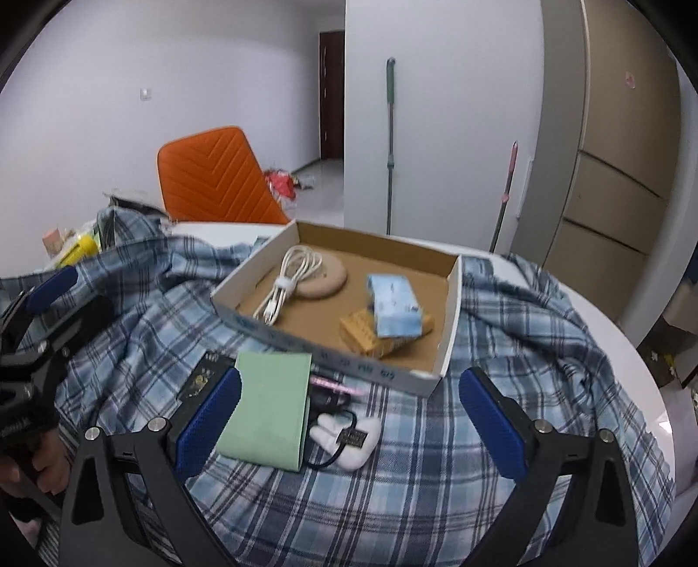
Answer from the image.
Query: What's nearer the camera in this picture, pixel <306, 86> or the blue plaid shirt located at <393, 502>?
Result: the blue plaid shirt located at <393, 502>
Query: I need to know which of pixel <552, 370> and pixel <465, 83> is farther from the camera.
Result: pixel <465, 83>
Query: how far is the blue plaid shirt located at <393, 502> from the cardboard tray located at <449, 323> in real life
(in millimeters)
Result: 173 mm
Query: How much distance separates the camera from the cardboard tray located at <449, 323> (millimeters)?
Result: 251 mm
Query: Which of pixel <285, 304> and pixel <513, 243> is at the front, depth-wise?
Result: pixel <285, 304>
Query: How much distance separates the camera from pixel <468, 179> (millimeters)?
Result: 1141 mm
